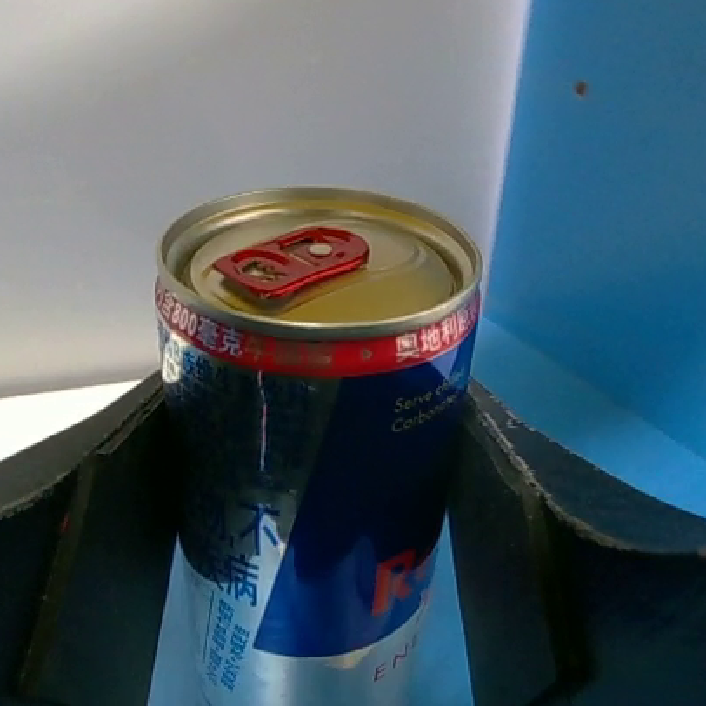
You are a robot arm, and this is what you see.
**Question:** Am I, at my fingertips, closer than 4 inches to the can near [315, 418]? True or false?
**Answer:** true

